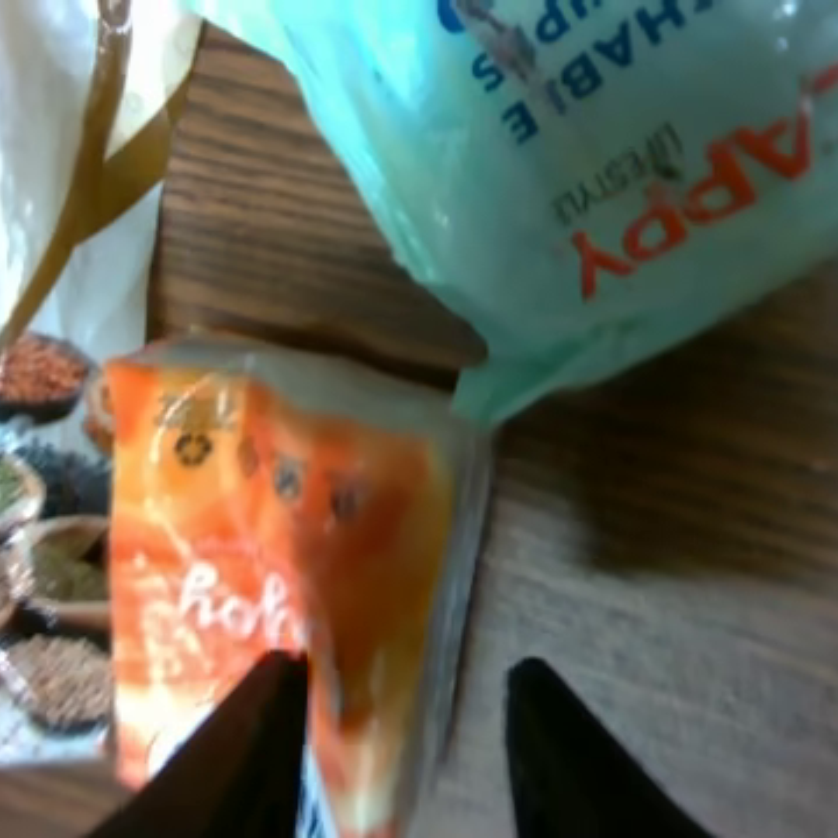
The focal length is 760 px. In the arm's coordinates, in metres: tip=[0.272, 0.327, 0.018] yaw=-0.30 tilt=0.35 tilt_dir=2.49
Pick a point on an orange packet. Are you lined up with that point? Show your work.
Orange packet: at (266, 559)
Spot straight below the gripper: (419, 675)
Gap right in the image ≈ -0.022 m
Gap up in the image ≈ 0.012 m
Image right, in the arm's axes = (cos(yaw), sin(yaw)) = (cos(-0.30), sin(-0.30)) = (0.955, -0.296)
Image up, in the arm's axes = (-sin(yaw), cos(yaw)) = (0.296, 0.955)
Move = gap right × image right + gap up × image up = -0.022 × (0.955, -0.296) + 0.012 × (0.296, 0.955) = (-0.017, 0.018) m
Target = tip + move = (0.272, 0.327) + (-0.017, 0.018) = (0.255, 0.345) m
Length of the move = √((-0.017)² + 0.018²) = 0.025 m
Lined up (within 0.02 m)? 0.025 ≥ 0.02, so no
